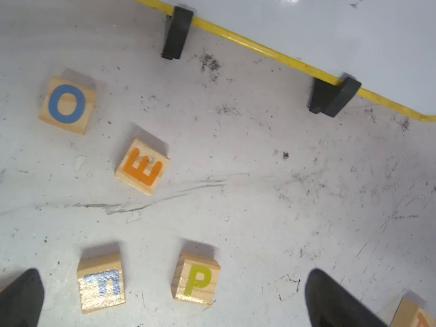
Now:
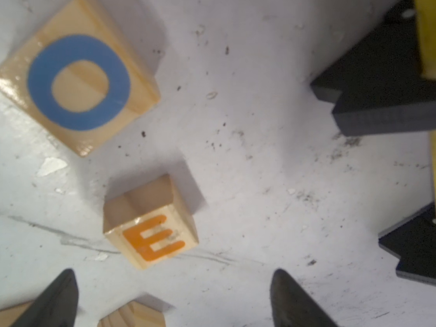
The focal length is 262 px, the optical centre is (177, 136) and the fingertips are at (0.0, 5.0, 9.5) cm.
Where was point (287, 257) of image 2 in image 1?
[260, 160]
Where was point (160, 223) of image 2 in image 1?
[138, 154]
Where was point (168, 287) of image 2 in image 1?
[197, 227]
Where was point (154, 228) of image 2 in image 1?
[137, 158]
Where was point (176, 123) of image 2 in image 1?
[120, 109]
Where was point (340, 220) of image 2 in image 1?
[265, 113]
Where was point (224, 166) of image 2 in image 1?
[159, 117]
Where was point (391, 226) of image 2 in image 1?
[308, 97]
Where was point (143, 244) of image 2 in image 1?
[139, 173]
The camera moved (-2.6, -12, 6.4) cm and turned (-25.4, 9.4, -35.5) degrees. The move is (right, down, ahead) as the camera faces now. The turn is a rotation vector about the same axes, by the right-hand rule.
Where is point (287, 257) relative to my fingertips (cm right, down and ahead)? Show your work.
In image 1: (260, 160)
Lens distortion: small
With the camera's turn undone = (260, 160) rotated by (25.4, -9.4, 35.5) degrees = (224, 80)
Shift in y = 80 - 257 = -177 px
Pixels from centre = 80 - 136 = -56 px
Depth = (focal length * move down - pixels from centre * move ahead) / shift = (262 * (-12) - (-56) * 6.4) / (-177) = (-3144 - (-358.4)) / (-177) = -2785.6 / (-177) = 15.7 cm
Right of the camera ~ 6.6 cm
Down from the camera ~ 6.8 cm
From the fingertips = (right, down, depth) - fingertips = (6.6, 6.8, 15.7) - (0.0, 5.0, 9.5) = (6.6, 1.8, 6.2) cm
If I closed now, would that point be between the fingertips? no
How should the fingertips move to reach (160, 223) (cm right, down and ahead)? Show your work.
In image 1: (138, 154)
Lens distortion: small
With the camera's turn undone = (138, 154) rotated by (25.4, -9.4, 35.5) degrees = (124, -6)
Shift in y = -6 - 223 = -229 px
Pixels from centre = -6 - 136 = -142 px
Depth = (focal length * move down - pixels from centre * move ahead) / shift = (262 * (-12) - (-142) * 6.4) / (-229) = (-3144 - (-908.8)) / (-229) = -2235.2 / (-229) = 9.8 cm
Right of the camera ~ -0.6 cm
Down from the camera ~ 3.0 cm
From the fingertips = (right, down, depth) - fingertips = (-0.6, 3.0, 9.8) - (0.0, 5.0, 9.5) = (-0.6, -2.0, 0.3) cm
If I closed now, would that point be between the fingertips? maybe
